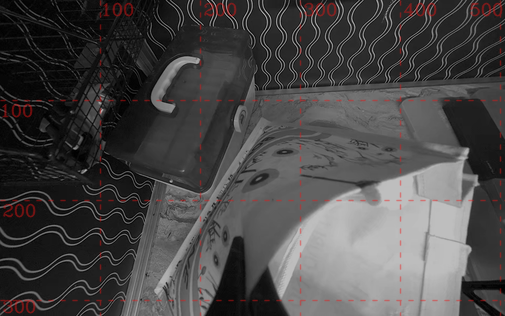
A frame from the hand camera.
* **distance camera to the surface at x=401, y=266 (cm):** 26
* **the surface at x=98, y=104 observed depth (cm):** 18
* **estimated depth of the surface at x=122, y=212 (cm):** 42
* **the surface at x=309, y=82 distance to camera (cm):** 56
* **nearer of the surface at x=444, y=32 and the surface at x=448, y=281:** surface at x=448, y=281
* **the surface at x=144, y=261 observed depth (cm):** 43
